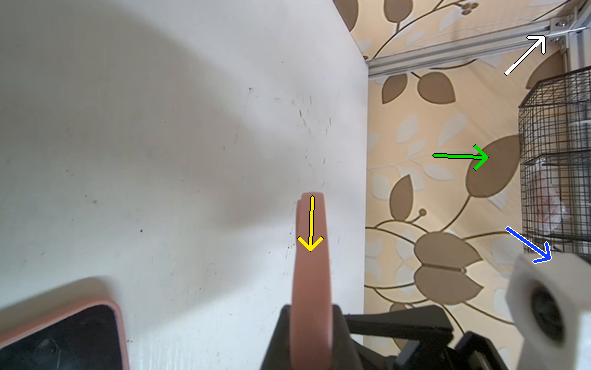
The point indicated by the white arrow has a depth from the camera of 18.5in.
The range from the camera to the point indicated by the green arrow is 20.8in.
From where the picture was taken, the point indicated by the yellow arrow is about 3.1in away.
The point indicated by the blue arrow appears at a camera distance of 3.7in.
